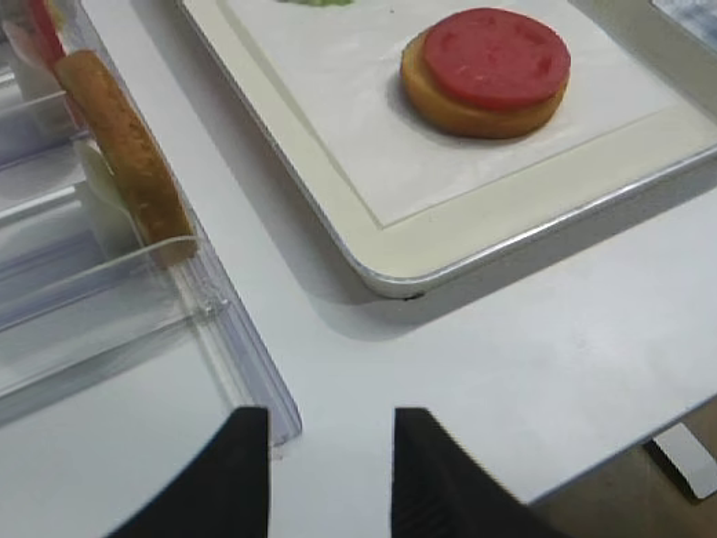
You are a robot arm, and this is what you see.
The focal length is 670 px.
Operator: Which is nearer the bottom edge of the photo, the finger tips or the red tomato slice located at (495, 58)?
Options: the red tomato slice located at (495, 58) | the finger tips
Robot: the finger tips
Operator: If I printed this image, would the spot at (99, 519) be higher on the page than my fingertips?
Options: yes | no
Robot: no
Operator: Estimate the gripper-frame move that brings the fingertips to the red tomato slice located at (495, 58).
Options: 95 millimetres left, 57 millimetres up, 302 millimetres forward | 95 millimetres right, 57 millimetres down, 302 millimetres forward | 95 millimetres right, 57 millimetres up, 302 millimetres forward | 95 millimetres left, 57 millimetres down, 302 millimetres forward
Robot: 95 millimetres right, 57 millimetres up, 302 millimetres forward
